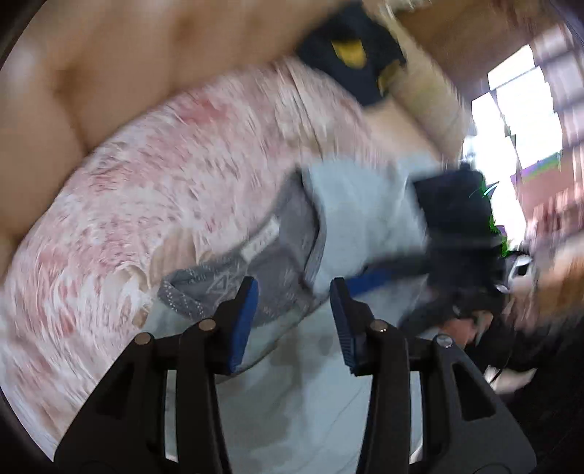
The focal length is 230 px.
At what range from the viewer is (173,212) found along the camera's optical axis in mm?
161

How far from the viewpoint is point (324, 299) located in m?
0.186

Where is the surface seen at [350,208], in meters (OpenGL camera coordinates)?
(0.065, 0.027, -0.254)

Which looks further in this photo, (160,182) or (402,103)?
(402,103)

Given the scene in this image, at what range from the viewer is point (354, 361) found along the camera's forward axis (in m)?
0.062

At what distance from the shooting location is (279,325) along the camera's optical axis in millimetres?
159

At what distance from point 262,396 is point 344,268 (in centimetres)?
13.9

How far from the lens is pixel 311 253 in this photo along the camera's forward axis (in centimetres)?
20.1

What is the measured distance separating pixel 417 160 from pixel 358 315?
1.726 ft

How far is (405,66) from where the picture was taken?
1.488 ft

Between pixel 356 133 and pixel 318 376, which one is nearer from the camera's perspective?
pixel 318 376

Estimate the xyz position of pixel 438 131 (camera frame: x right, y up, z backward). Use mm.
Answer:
(443, 308, -536)

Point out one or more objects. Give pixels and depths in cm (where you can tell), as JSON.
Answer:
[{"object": "pale blue shirt", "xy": [365, 204], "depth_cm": 27.5}, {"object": "bright window", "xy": [511, 109]}, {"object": "pink floral bedspread", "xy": [164, 182], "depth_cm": 16.6}, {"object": "grey patterned neckline", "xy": [277, 255], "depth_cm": 18.3}]

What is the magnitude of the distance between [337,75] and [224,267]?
444mm

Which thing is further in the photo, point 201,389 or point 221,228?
point 221,228

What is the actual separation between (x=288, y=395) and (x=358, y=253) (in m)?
0.155

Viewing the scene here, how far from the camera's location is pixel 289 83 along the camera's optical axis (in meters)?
0.339

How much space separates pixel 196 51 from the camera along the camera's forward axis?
0.171 m
